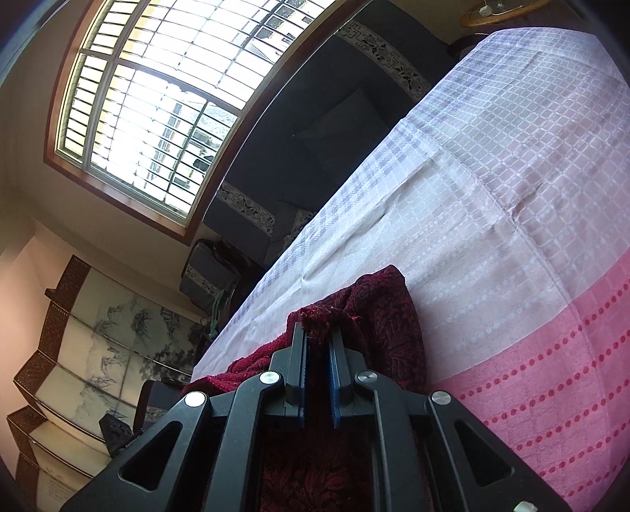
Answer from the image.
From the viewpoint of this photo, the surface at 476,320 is twelve centimetres away.
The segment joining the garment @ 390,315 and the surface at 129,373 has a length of two hundred twenty-three centimetres.
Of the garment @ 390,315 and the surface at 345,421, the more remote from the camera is the garment @ 390,315.
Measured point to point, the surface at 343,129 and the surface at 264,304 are seventy-four centimetres apart.
